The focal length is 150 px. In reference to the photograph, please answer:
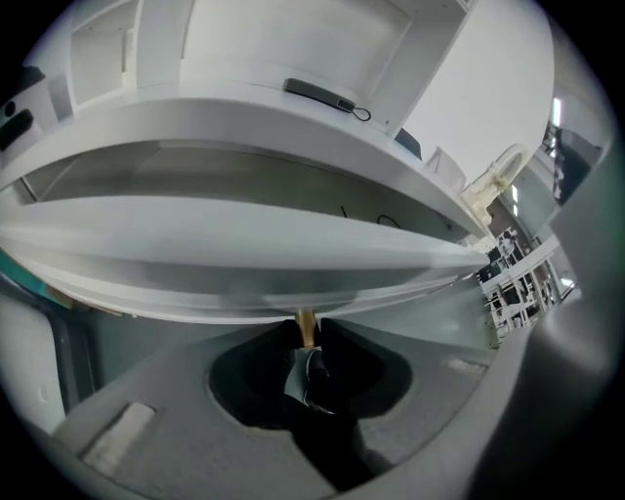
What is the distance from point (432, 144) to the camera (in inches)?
21.85

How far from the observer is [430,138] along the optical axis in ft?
1.731

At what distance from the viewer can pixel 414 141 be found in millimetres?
542

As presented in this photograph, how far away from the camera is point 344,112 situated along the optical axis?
0.250m

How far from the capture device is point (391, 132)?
34.2cm
